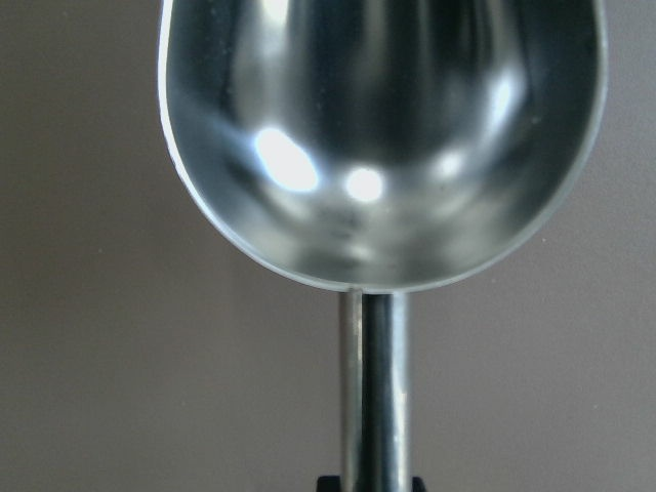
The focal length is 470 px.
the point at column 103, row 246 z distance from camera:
214 mm
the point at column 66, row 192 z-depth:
210 mm
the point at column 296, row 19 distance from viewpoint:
148 mm
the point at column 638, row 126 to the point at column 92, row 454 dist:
294 mm
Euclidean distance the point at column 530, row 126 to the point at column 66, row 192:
191 mm
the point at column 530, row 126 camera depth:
149 mm
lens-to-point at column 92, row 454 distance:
231 mm
